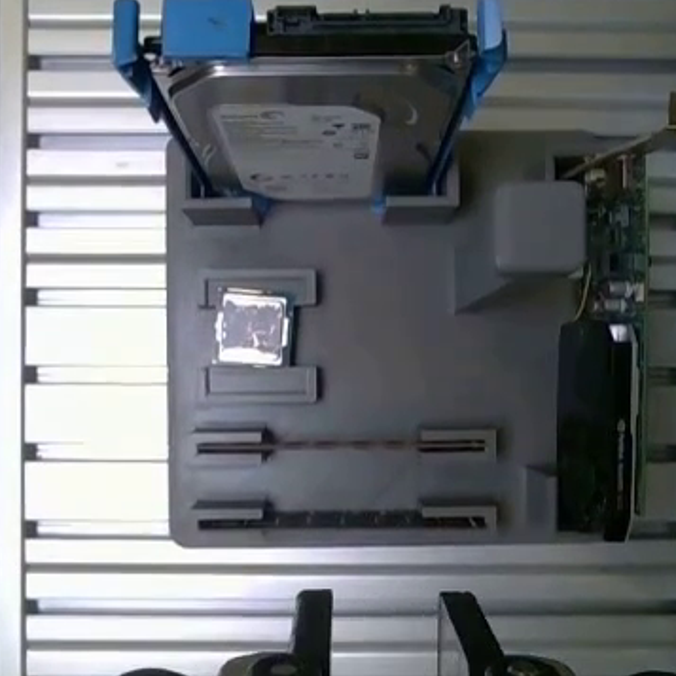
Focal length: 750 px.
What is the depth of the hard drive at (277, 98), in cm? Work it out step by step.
Actual size ≈ 11.1 cm
Endpoints: (142, 97), (479, 100)
Size in pixels = √((479 − 142)² + (100 − 97)²) = 337 px
Depth = focal length × actual size ÷ size in pixels = 750 × 11.1 ÷ 337 = 24.7 cm
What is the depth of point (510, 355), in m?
0.37
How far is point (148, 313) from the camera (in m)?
0.38
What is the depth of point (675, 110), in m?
0.25
